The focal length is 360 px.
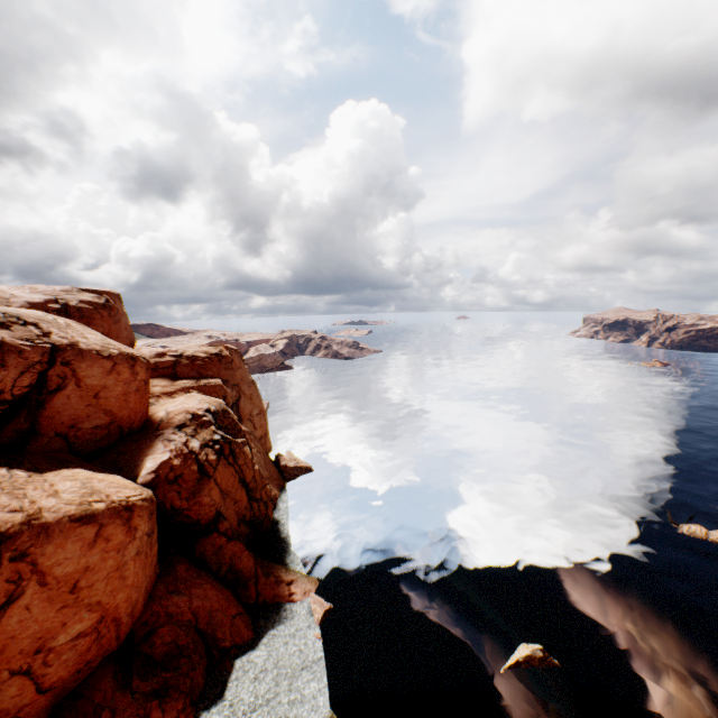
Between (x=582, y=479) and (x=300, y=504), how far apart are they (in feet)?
131

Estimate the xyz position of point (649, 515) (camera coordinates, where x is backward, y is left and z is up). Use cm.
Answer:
(-4278, -3456, -1865)

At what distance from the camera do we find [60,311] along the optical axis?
35062mm

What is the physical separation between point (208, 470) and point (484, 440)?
4960 centimetres

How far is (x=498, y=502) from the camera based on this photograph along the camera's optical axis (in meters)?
46.4

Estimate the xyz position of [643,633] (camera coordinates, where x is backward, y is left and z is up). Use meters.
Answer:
(-28.22, -22.35, -21.56)

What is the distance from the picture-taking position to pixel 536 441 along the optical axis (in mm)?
64750

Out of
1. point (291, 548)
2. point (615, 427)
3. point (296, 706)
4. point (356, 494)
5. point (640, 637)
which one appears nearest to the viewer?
point (296, 706)

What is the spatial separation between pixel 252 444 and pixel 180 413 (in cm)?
1585

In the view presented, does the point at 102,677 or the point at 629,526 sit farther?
the point at 629,526

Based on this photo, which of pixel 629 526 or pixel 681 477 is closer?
pixel 629 526

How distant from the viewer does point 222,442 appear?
117ft

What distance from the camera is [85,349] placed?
31.3 m

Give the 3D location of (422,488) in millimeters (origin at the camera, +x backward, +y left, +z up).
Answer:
(-50156, -8856, -18103)

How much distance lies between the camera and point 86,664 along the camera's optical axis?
69.8ft

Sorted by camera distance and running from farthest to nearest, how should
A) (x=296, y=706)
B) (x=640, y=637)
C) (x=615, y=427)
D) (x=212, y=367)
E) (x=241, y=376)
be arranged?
(x=615, y=427)
(x=241, y=376)
(x=212, y=367)
(x=640, y=637)
(x=296, y=706)

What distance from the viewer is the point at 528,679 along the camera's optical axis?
25.2m

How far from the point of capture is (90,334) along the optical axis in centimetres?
3381

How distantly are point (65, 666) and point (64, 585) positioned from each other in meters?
4.58

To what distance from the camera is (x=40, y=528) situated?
20078 millimetres

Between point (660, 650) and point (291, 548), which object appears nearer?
point (660, 650)

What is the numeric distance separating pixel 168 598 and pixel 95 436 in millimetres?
15413

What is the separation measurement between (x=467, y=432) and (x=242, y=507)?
46590 millimetres
